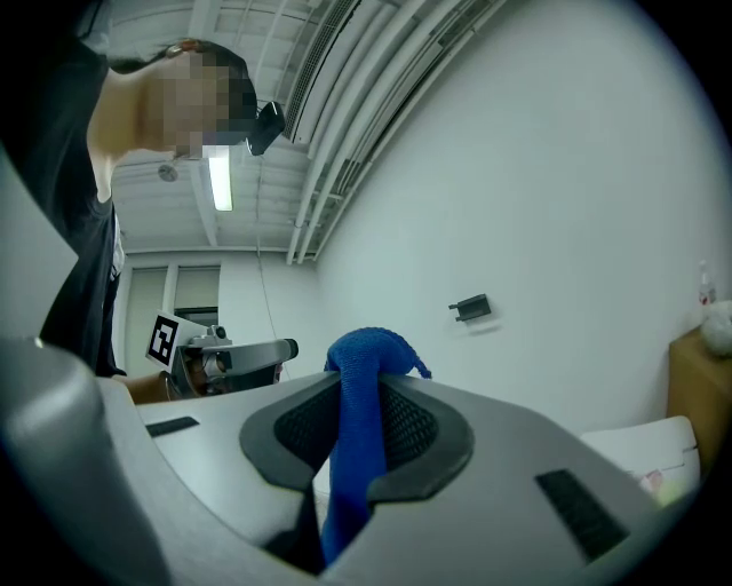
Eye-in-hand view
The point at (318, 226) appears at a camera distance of 2.33m.
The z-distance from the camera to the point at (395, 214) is 1.26m.
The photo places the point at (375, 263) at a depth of 1.51m.
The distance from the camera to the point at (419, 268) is 1.09m.
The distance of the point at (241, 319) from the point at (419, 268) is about 2.34m.
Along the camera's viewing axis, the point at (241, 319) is 2.09m out.
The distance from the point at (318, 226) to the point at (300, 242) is 0.48m.
